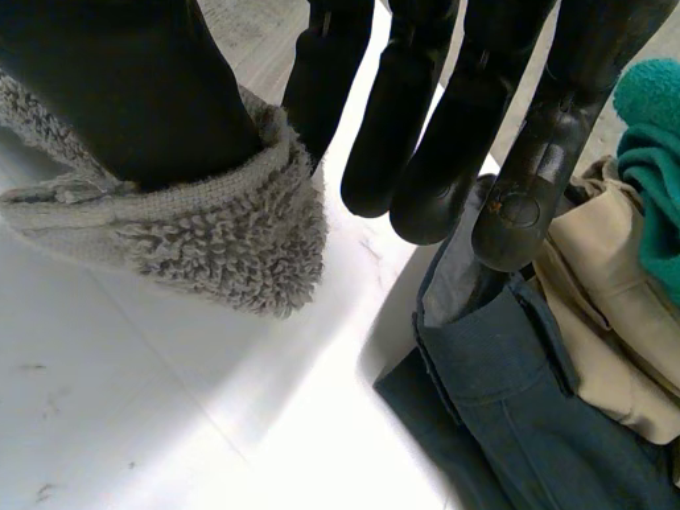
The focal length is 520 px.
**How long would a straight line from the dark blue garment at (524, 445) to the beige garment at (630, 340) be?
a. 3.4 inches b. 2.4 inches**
b

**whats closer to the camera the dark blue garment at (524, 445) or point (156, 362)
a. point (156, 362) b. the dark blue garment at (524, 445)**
a

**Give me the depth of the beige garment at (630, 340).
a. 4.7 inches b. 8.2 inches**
b

